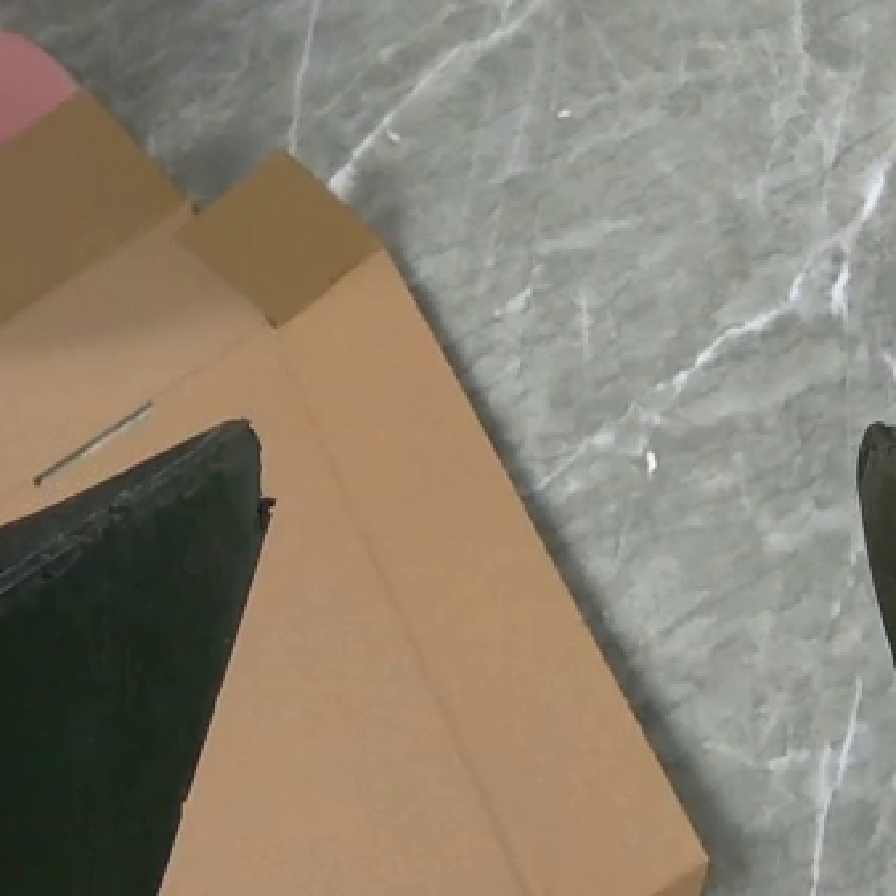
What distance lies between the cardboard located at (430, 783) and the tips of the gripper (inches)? I'd put it at 9.8 inches.
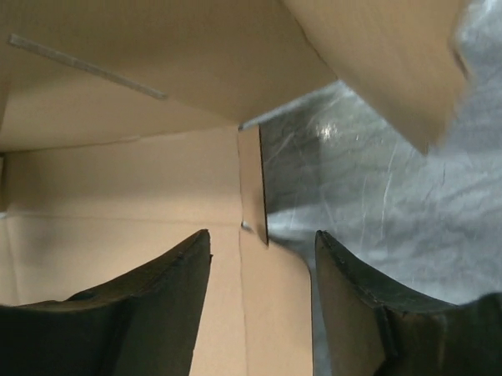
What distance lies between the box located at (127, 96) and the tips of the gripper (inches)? I'd put it at 3.4 inches.
